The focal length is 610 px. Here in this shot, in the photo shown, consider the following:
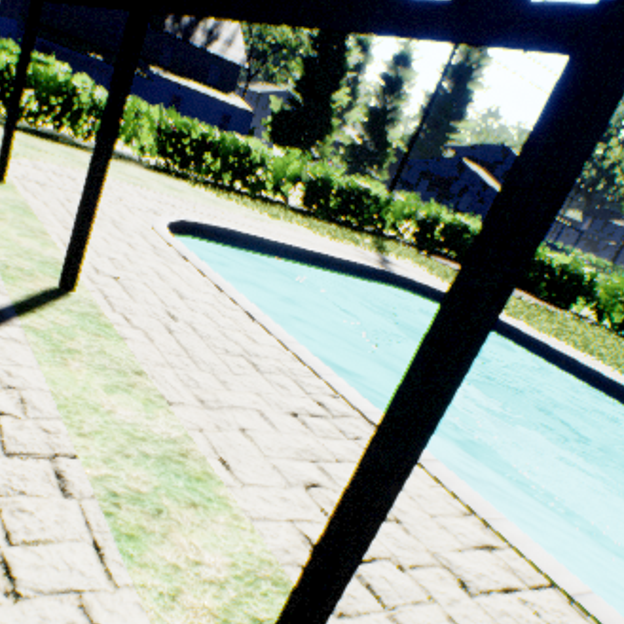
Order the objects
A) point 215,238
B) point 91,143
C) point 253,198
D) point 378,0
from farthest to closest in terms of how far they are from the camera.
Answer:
point 253,198, point 91,143, point 215,238, point 378,0

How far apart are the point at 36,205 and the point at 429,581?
8263mm

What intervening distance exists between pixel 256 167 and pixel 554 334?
11581 mm

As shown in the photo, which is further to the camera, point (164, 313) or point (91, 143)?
point (91, 143)

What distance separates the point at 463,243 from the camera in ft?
102

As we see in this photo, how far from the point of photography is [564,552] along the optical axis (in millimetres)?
11634

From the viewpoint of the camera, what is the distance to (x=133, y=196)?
1367 centimetres

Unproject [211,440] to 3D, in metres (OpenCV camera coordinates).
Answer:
(-0.82, 1.03, 4.65)

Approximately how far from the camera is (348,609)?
3.48 metres

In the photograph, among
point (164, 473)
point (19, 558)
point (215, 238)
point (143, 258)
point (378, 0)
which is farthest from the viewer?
point (215, 238)

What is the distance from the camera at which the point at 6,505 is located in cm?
301

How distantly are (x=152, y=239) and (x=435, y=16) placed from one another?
8.06 metres

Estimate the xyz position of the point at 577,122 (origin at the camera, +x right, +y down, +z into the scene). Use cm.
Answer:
(87, -63, 235)

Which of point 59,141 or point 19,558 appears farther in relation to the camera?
point 59,141

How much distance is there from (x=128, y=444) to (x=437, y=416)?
2.37 m

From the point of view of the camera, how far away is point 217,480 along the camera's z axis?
164 inches

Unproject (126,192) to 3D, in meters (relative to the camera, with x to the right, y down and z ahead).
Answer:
(-4.37, -2.73, 13.76)

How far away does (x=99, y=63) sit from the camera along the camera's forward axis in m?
46.9

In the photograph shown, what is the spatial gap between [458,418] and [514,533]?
12.6 m

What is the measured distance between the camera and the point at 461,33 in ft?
9.40

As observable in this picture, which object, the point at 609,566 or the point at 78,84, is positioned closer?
the point at 609,566

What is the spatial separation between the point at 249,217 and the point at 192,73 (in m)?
44.4

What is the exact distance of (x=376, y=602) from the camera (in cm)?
367
